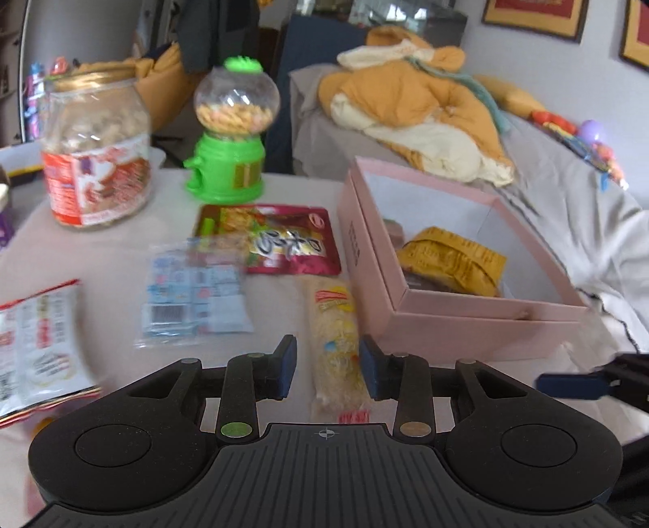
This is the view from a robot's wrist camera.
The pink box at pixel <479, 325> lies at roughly 17.6 cm from the camera.
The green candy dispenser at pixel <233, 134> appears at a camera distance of 26.9 cm.
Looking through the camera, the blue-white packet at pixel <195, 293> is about 18.5 cm away.
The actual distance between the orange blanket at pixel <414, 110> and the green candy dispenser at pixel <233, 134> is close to 79.0 cm.
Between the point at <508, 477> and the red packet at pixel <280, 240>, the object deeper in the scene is the red packet at pixel <280, 240>.
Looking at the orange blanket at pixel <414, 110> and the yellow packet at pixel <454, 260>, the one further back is the orange blanket.
